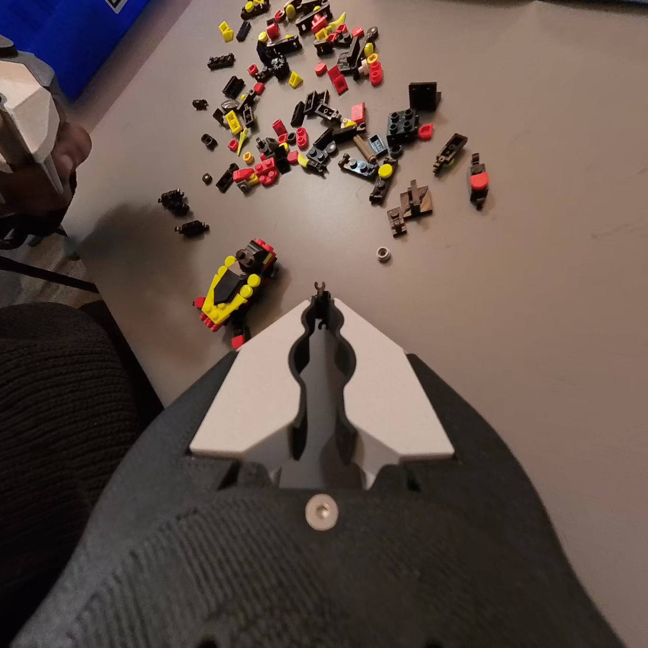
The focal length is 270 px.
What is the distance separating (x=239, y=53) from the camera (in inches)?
9.75

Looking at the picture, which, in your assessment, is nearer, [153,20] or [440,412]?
[440,412]

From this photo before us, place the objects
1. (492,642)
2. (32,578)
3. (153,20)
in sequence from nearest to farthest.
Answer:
(492,642) → (32,578) → (153,20)

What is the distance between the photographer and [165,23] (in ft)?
1.010

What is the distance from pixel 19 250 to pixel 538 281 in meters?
2.944

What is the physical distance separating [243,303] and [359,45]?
0.197 meters

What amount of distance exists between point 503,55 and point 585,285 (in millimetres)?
143

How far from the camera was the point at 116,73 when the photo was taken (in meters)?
0.326

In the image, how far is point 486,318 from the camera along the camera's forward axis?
133 millimetres

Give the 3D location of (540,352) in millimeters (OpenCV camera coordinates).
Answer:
(98, 13, 123)

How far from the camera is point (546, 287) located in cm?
12.7

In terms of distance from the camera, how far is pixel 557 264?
0.417 feet

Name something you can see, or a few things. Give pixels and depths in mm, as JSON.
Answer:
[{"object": "grey table", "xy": [491, 315], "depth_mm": 133}, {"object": "small grey round stud", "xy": [384, 253], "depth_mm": 159}]

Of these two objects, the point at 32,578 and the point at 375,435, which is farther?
the point at 32,578

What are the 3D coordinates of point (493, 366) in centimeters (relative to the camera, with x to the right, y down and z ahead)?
(8.0, 2.0, 12.8)

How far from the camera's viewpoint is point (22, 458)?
0.140m

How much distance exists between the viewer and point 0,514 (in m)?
0.131

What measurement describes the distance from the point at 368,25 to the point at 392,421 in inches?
10.85
